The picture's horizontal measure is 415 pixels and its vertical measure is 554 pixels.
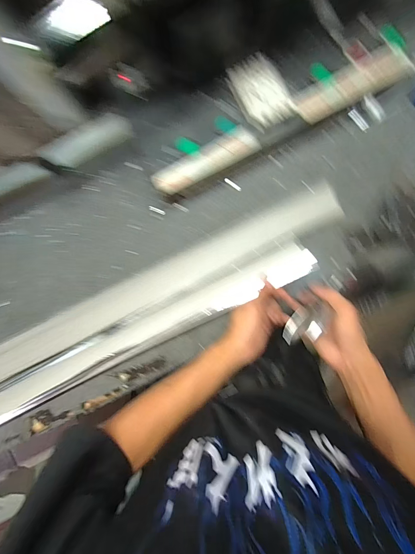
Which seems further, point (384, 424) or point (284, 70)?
point (284, 70)

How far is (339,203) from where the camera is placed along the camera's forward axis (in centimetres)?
50.4

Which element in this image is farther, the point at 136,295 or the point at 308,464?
the point at 136,295

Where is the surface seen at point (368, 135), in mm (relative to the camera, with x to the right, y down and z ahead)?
(298, -263, 496)

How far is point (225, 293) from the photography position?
0.49 metres

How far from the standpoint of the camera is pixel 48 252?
0.52 meters

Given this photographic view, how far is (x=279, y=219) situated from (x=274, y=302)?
163 mm

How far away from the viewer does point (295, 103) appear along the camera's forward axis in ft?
1.35

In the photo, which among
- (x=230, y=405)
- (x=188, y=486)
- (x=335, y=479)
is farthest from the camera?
(x=230, y=405)

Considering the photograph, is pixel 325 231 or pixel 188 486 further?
pixel 325 231

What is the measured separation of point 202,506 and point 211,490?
1.6 centimetres

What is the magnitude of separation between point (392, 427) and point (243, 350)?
0.21 m

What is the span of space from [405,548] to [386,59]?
1.889ft

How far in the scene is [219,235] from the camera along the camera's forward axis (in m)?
0.53

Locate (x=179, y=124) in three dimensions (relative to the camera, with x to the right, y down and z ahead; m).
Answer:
(-0.045, -0.244, 0.431)

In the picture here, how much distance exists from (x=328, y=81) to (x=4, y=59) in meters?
0.43

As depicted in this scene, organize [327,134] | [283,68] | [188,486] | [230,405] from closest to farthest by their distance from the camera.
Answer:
[188,486] < [230,405] < [283,68] < [327,134]

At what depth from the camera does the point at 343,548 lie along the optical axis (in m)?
0.18

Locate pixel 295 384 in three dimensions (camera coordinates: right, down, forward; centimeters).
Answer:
(13.0, 15.9, 41.1)

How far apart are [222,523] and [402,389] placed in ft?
3.22

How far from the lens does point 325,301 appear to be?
412 millimetres

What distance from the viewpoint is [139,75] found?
17.16 inches

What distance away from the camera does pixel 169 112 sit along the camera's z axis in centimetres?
43.5
